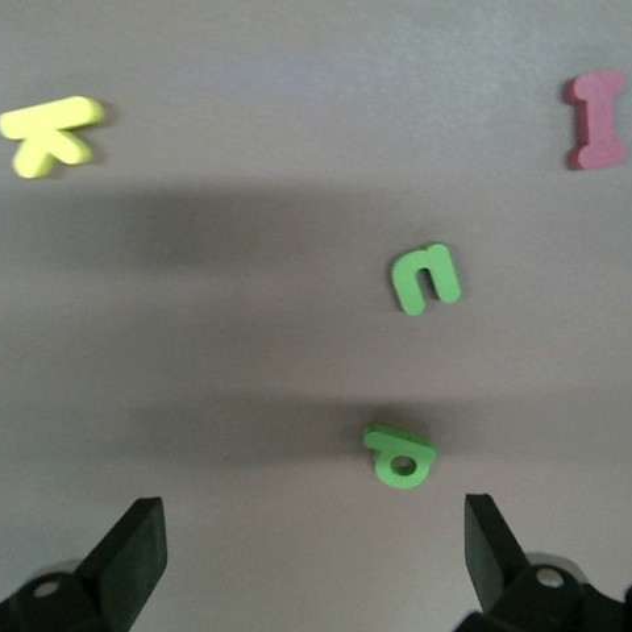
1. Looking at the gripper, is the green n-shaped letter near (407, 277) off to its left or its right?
Right
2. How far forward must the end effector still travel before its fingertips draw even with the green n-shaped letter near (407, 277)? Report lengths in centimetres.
3.7 cm
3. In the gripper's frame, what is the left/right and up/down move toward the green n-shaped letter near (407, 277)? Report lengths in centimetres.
3.3 cm right / 7.1 cm up
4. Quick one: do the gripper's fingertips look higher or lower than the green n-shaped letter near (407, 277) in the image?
Lower
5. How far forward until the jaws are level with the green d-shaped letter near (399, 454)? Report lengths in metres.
0.054 m
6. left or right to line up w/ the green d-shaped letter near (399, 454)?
Right
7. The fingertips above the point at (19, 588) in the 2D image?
Yes
